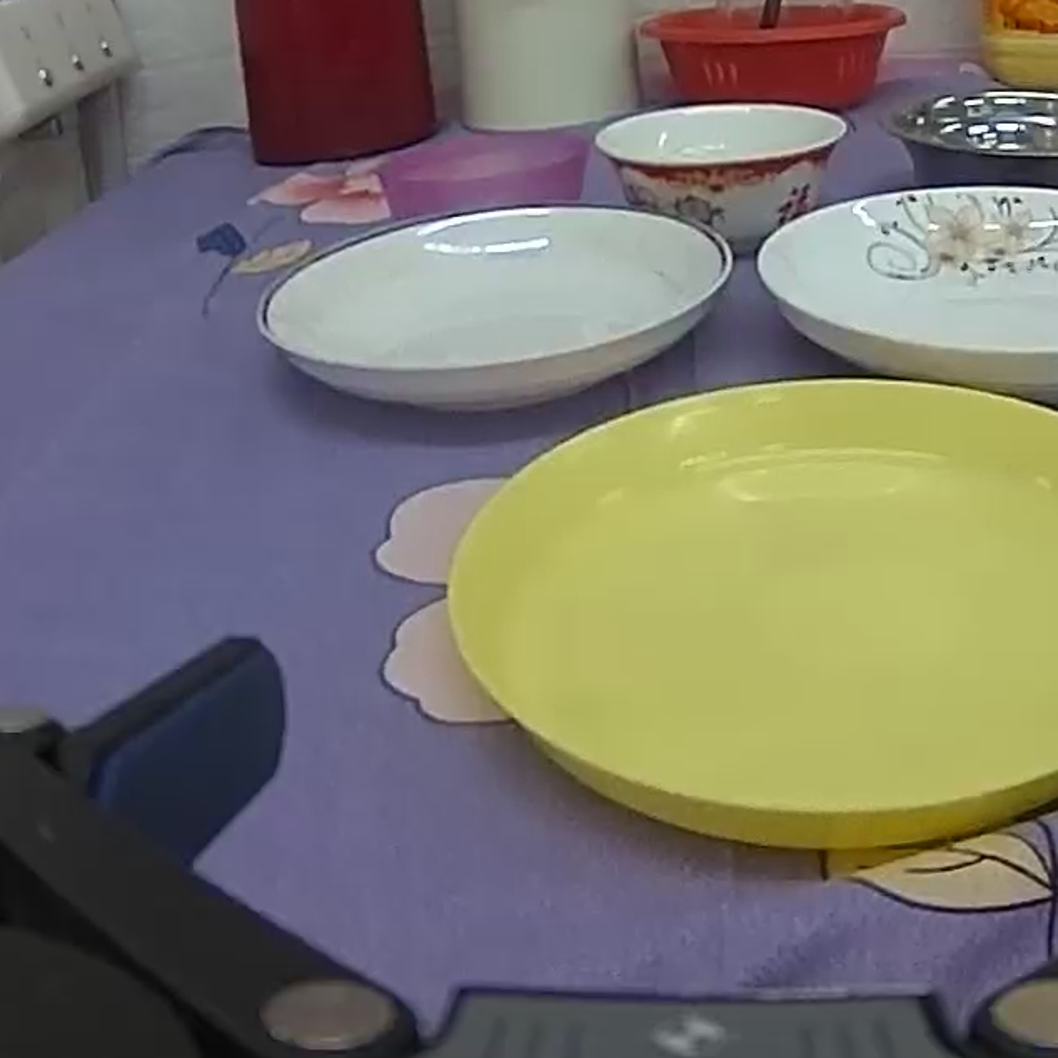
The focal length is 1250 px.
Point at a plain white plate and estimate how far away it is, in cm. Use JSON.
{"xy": [516, 306], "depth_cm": 48.4}
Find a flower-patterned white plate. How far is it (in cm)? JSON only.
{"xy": [1008, 291], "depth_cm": 47.8}
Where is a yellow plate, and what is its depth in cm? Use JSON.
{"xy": [823, 608], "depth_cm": 29.7}
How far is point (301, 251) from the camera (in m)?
0.598
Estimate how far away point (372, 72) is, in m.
0.816
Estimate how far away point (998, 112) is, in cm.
62.2
